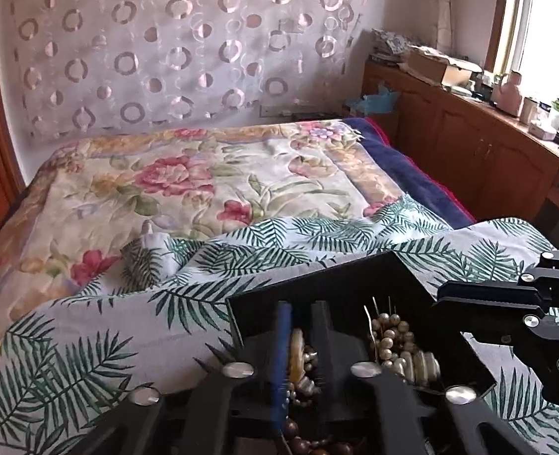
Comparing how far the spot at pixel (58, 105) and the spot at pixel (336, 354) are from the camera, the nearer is the spot at pixel (336, 354).
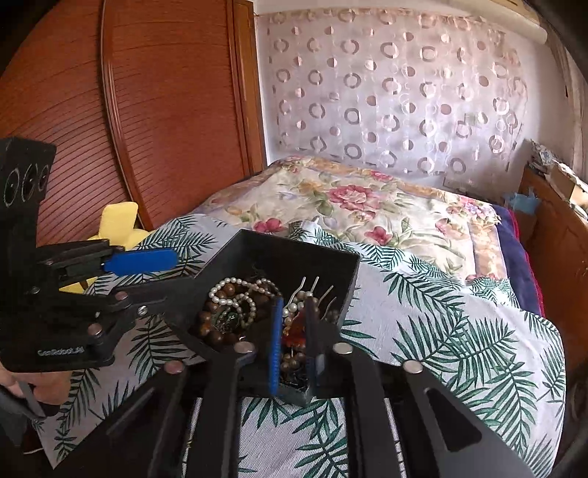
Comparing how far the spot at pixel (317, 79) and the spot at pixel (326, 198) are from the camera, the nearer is the spot at pixel (326, 198).
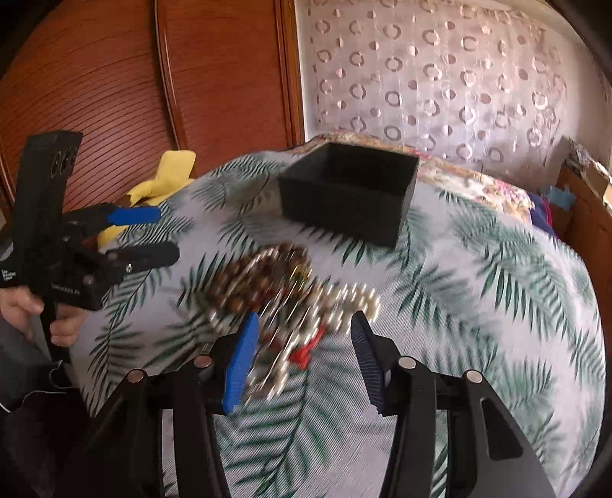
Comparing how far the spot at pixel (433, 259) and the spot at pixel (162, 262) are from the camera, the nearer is the spot at pixel (162, 262).
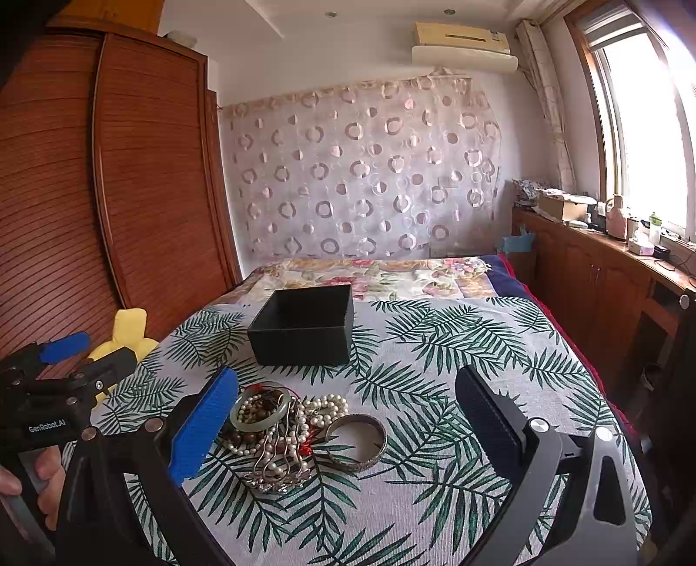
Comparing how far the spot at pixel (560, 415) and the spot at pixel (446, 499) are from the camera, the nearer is the spot at pixel (446, 499).
